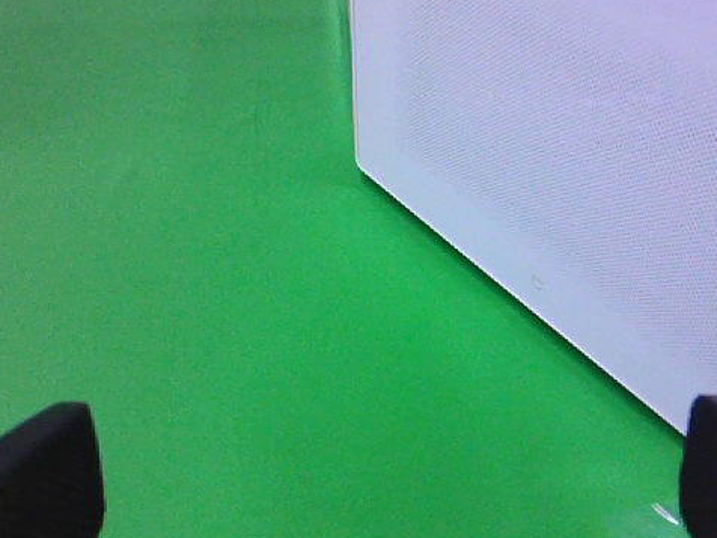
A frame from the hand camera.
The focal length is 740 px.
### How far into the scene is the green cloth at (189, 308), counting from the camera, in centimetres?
It's roughly 48.0 cm from the lens.

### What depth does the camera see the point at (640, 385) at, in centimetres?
41.0 cm.

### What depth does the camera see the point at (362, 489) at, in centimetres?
Depth: 39.0 cm.

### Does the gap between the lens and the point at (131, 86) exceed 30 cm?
Yes

